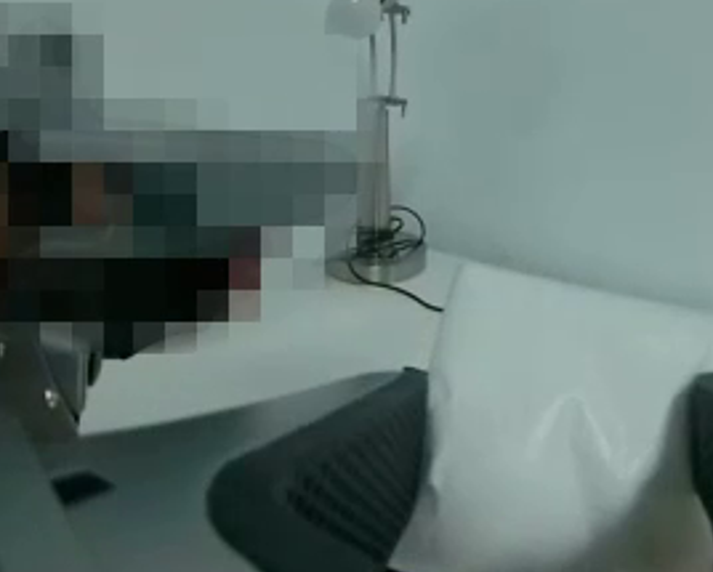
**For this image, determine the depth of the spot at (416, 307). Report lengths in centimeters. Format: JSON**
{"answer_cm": 51.2}

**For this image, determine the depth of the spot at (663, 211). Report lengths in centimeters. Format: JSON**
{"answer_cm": 40.7}

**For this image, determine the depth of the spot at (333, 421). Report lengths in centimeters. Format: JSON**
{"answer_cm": 8.0}

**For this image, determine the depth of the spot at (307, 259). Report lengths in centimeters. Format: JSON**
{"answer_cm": 66.1}

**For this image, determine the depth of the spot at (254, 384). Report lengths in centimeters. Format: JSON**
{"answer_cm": 40.4}

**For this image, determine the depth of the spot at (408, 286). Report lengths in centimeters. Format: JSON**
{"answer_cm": 56.4}

